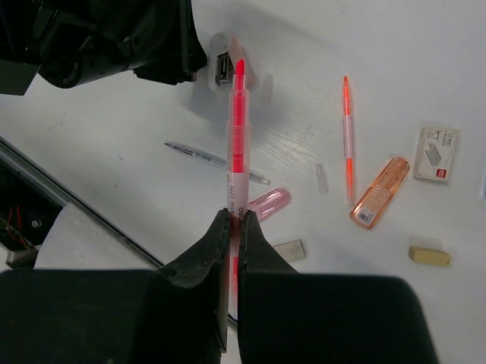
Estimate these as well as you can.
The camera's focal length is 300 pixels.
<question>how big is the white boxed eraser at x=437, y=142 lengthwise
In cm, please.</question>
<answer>It measures roughly 5.3 centimetres.</answer>
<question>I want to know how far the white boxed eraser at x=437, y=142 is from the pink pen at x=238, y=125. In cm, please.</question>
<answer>roughly 26.4 centimetres</answer>
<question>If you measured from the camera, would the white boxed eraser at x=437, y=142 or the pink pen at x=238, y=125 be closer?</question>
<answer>the pink pen</answer>
